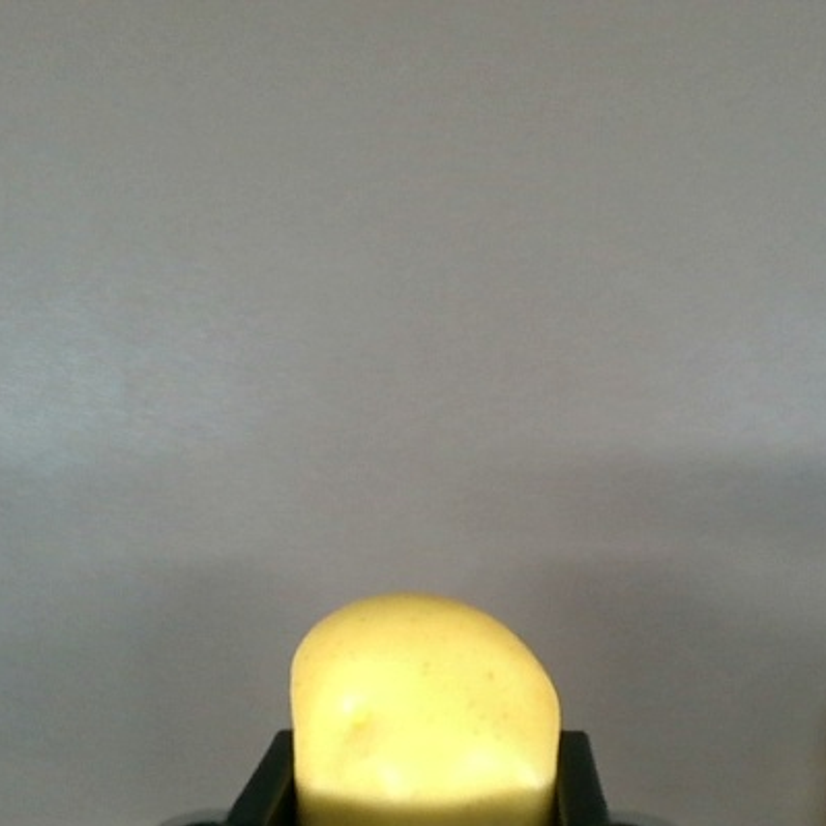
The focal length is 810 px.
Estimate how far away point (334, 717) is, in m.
0.133
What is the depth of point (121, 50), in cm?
26.4
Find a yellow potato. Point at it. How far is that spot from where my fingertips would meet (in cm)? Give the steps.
Where the fingertips would meet: pixel (432, 809), depth ≈ 16.4 cm
Yellow potato: pixel (423, 704), depth ≈ 13.1 cm
Ahead = object depth - fingertip depth = 13.1 - 16.4 = -3.3 cm
Right of the fingertips ≈ 0.1 cm
Down from the fingertips ≈ -3.0 cm
Distance = √(ahead² + right² + down²) = √((-3.3)² + 0.1² + (-3.0)²) = 4.5 cm
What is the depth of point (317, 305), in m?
0.271
